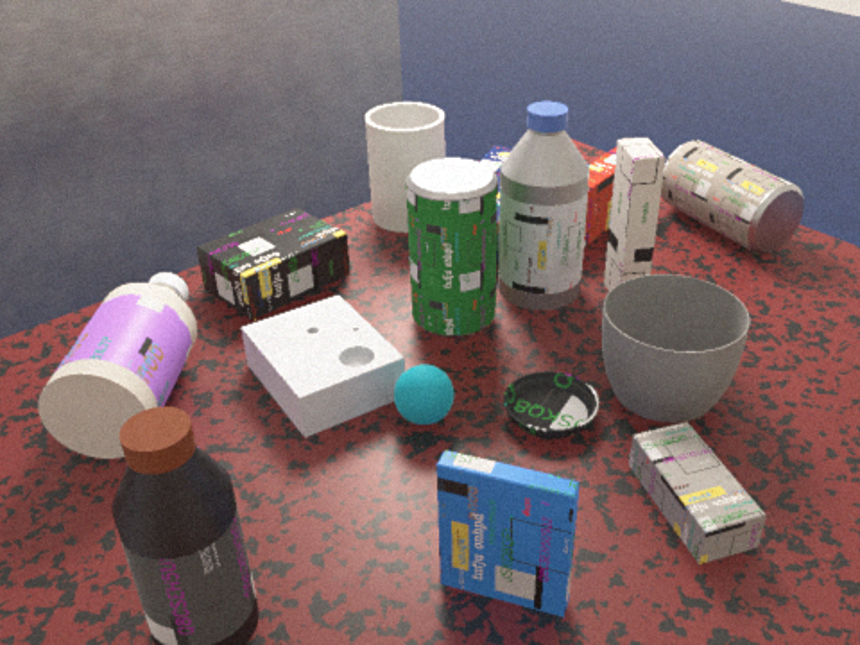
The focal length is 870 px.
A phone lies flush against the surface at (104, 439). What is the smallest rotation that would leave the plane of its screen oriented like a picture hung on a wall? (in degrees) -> 0
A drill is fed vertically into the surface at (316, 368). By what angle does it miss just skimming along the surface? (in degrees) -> 90
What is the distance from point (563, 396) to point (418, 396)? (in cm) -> 10.8
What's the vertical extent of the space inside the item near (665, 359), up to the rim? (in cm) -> 6.3
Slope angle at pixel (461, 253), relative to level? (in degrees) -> 90
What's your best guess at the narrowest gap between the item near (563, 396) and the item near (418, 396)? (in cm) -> 3.4
